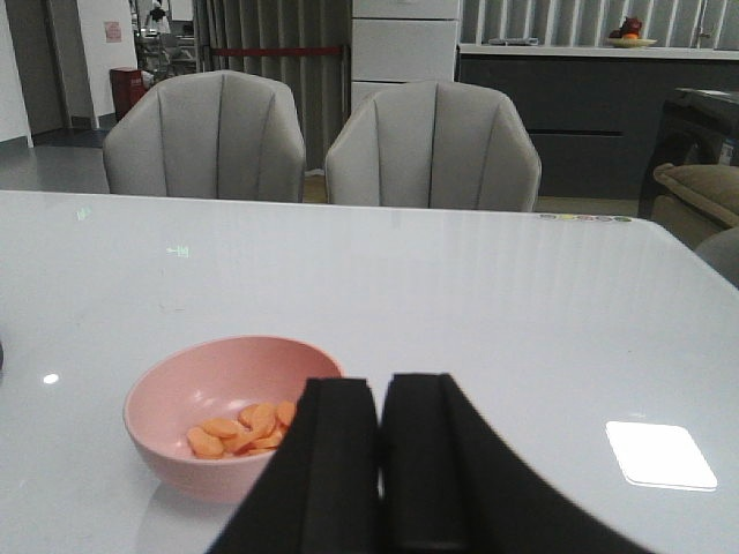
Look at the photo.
i need the depth for pixel column 677, row 106
Give it in centimetres. Digits only. -> 204.0
i need the depth for pixel column 280, row 427
Give it in centimetres. Digits only. -> 39.1
i need the depth for pixel column 121, row 314
Give it in centimetres. Digits only. -> 57.2
i need the depth for pixel column 506, row 179
Give it in centimetres. Digits only. -> 125.7
i need the depth for pixel column 65, row 230
Give it in centimetres. Digits only. -> 79.7
i need the depth for pixel column 303, row 266
Give it in centimetres. Digits only. -> 69.6
what is distance of pixel column 439, row 180 to the camera
Give it in centimetres. Digits only. -> 135.4
If you measured straight from pixel column 280, row 427 to pixel column 677, row 106 with a ruler, what would you get (centimetres)? Digits only. -> 212.7
